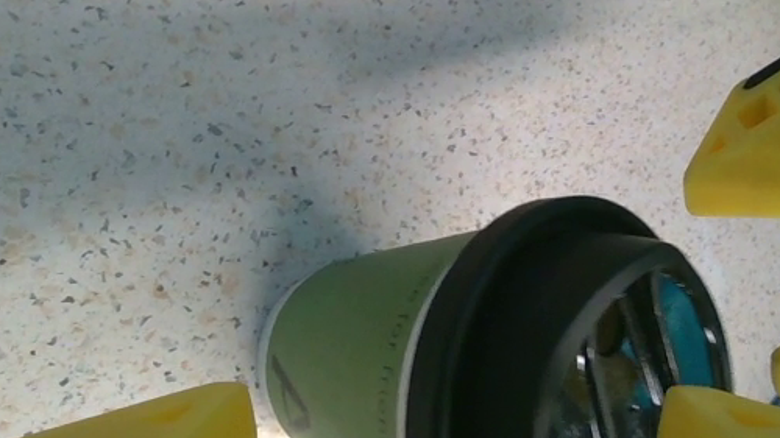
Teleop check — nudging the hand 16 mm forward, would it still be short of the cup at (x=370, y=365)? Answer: yep
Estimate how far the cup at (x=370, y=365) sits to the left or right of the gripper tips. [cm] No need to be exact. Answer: left 2 cm
